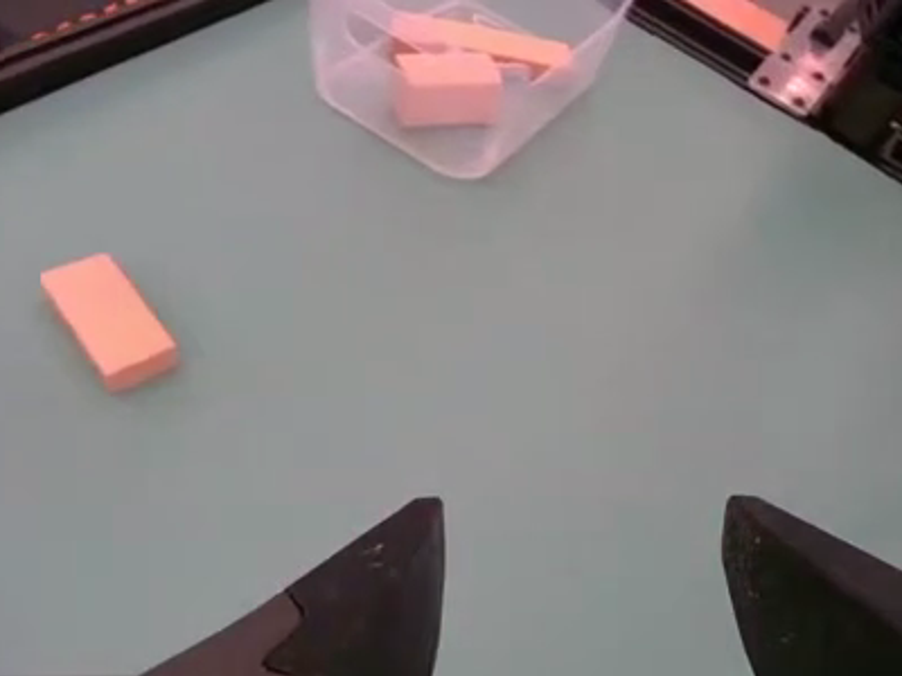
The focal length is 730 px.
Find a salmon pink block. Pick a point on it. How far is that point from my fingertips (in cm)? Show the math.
Where the fingertips would meet: pixel (583, 540), depth ≈ 11.0 cm
Salmon pink block: pixel (127, 341), depth ≈ 30.3 cm
Forward = object depth − fingertip depth = 30.3 − 11.0 = 19.3 cm
Right of the fingertips ≈ -17.2 cm
Down from the fingertips ≈ -4.9 cm
Distance = √(forward² + right² + down²) = √(19.3² + (-17.2)² + (-4.9)²) = 26.3 cm
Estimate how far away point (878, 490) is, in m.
0.382
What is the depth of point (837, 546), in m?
0.087
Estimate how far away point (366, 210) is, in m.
0.394
